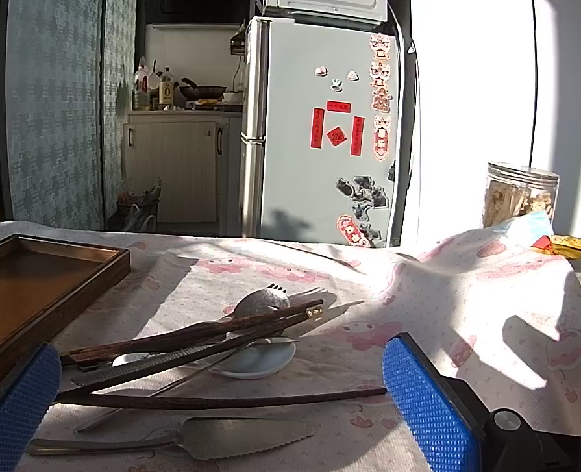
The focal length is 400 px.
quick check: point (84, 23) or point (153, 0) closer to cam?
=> point (84, 23)
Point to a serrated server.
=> (197, 442)
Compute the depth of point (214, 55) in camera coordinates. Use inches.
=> 96.2
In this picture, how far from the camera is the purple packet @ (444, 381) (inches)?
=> no purple packet in view
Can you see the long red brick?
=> no
